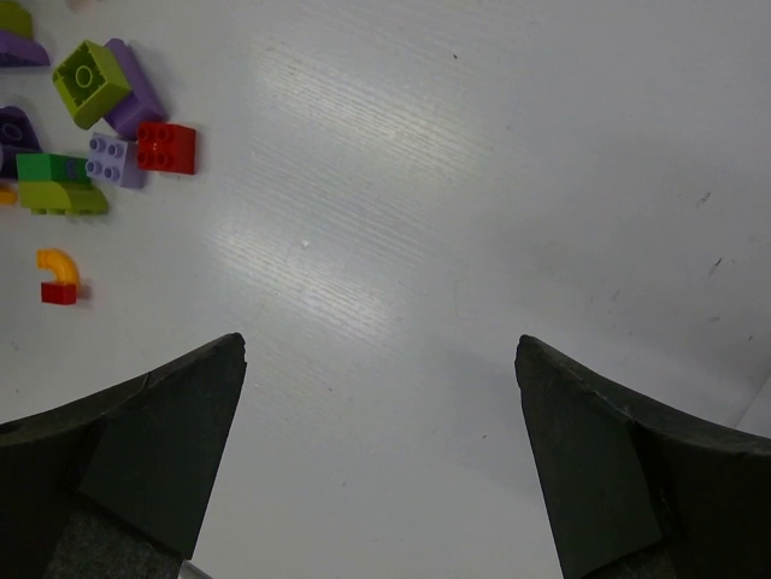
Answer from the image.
On a round trip from its current spot to the small green brick at <36, 165> and back, does the gripper's outbound leg head left in the camera view?
A. yes
B. no
A

Holding the purple rounded brick at <140, 107> still, which way must the gripper be shifted, left or right as the camera sees it, to end up at the purple rounded brick at <140, 107>?
A. left
B. right
A

